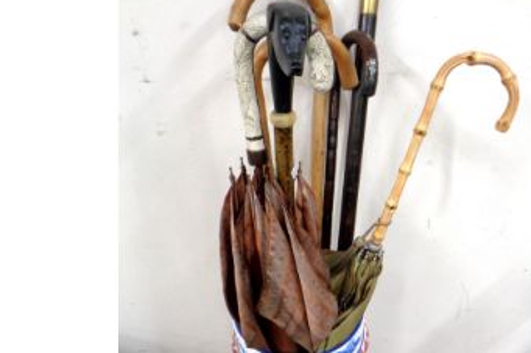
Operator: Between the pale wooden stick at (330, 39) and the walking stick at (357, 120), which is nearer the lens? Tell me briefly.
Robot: The pale wooden stick sits closer.
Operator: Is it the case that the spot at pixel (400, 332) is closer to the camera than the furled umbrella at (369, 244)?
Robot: No.
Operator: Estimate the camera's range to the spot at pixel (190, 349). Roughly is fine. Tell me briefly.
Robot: 1.7 m from the camera.
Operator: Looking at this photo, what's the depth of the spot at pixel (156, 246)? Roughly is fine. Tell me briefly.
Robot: The camera is 1.5 m from the spot at pixel (156, 246).
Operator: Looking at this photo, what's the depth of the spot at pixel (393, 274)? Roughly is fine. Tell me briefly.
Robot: About 1.6 m.
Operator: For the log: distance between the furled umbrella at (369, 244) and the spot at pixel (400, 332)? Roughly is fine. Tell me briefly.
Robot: Roughly 0.5 m.
